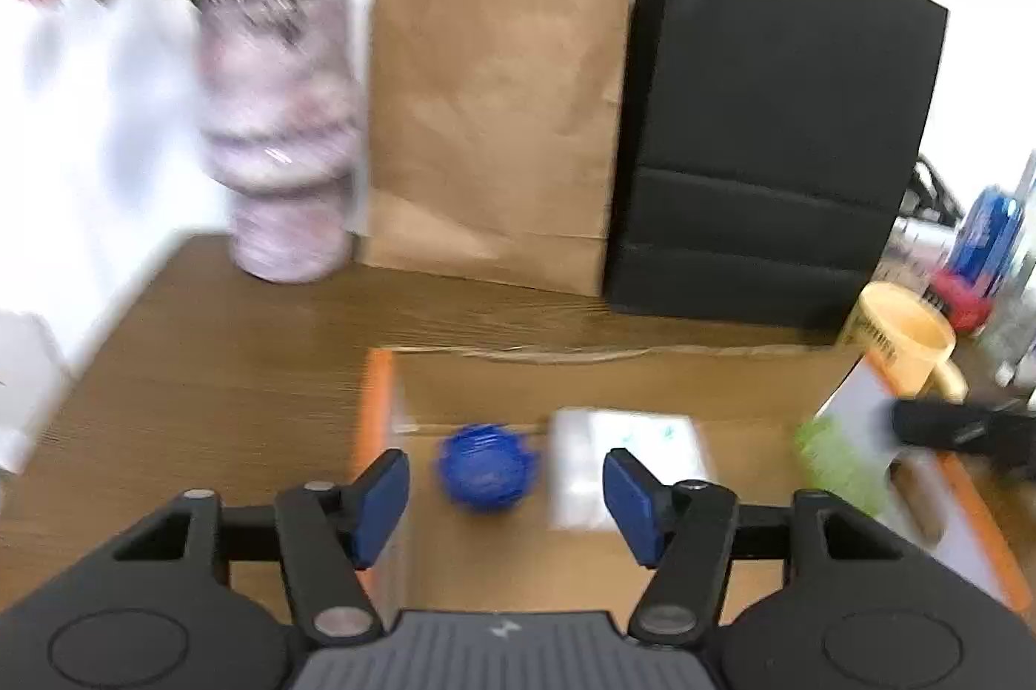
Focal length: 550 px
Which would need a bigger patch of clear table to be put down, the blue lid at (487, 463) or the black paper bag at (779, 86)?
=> the black paper bag
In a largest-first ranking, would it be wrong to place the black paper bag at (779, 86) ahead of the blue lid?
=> no
